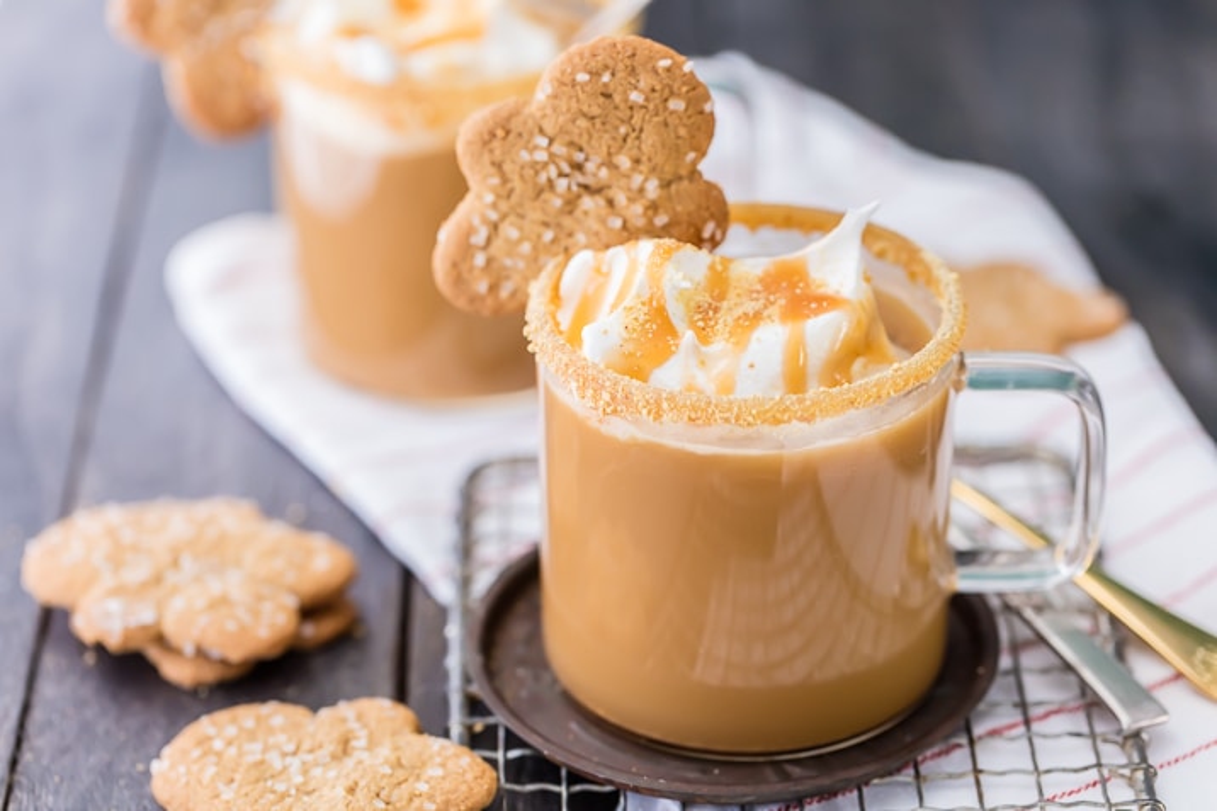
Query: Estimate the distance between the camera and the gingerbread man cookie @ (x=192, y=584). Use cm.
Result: 60 cm
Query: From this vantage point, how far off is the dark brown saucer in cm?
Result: 54 cm
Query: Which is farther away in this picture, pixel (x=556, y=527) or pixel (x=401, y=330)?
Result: pixel (x=401, y=330)
